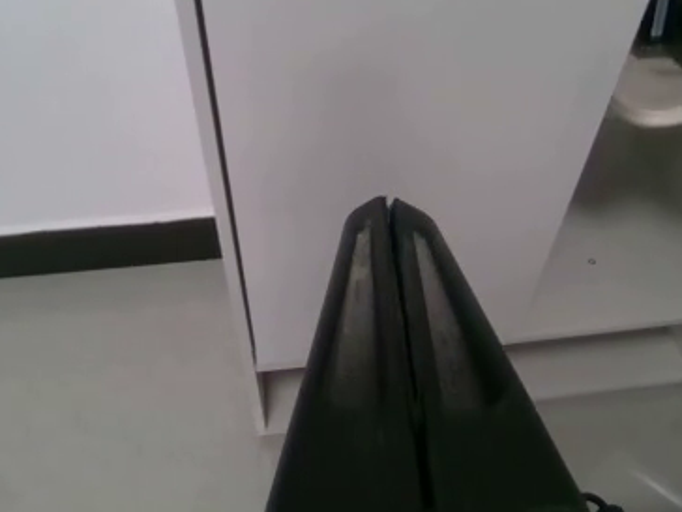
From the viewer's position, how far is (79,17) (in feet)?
1.476

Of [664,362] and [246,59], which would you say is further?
[664,362]

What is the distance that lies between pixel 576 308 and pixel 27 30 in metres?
0.469

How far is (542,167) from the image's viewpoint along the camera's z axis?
0.332 metres

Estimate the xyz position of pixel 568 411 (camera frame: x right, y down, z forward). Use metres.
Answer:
(0.205, 0.140, 0.554)

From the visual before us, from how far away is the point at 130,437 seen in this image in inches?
20.47

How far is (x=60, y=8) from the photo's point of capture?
0.444 metres

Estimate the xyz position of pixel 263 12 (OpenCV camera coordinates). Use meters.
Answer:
(-0.032, -0.098, 0.245)

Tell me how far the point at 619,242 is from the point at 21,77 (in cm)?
50.3

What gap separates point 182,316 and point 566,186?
1.263 feet

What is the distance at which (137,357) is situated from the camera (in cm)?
56.3

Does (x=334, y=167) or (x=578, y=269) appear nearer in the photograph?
(x=334, y=167)

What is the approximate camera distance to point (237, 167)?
11.76 inches

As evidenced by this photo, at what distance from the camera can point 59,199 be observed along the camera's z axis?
1.842 ft

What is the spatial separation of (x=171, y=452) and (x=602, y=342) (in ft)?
1.331

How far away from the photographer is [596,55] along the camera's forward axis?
0.285m

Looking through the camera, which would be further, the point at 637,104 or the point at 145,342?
the point at 145,342

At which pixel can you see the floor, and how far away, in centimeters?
[23,407], 53.3 centimeters
